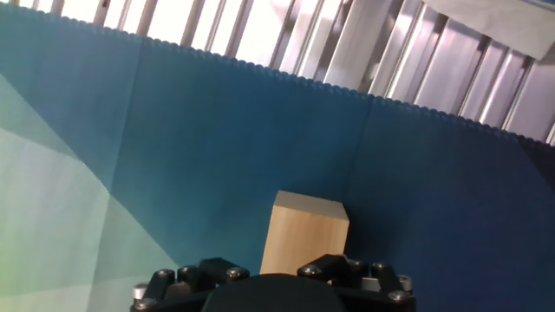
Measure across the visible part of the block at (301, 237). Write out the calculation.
Real size ~ 6.0 cm
Opposite edges: (268, 231), (344, 246)
Apparent size = sqrt((344 - 268)**2 + (246 - 231)**2) = 77 px
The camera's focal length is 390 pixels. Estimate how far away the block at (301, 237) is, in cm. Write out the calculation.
Depth = focal length * real size / apparent size = 390 * 6.0 / 77 = 30.4 cm
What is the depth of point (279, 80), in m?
0.347
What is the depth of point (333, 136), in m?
0.350
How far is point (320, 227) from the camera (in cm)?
29.9
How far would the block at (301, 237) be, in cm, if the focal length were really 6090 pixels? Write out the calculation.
Depth = focal length * real size / apparent size = 6090 * 6.0 / 77 = 474.5 cm
